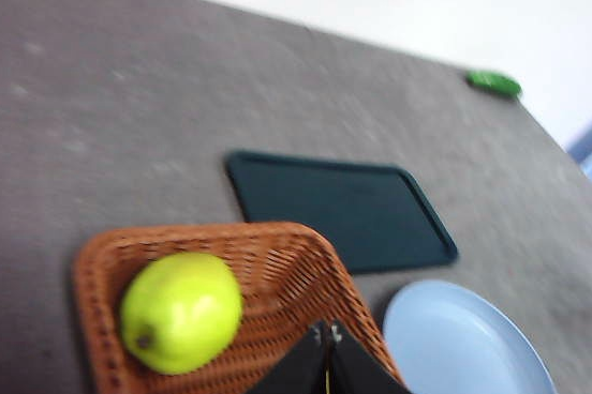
The basket at (x=296, y=284) is at a depth of 41.2 centimetres.
The distance separating the basket at (x=296, y=284) and the green apple at (x=182, y=305) is roughly 13.8 centimetres.
A gripper closing on the green apple at (x=182, y=305) needs an opening of about 7.2 centimetres.
Comparing the green apple at (x=182, y=305) with the light blue plate at (x=465, y=361), the object at greater depth is the light blue plate.
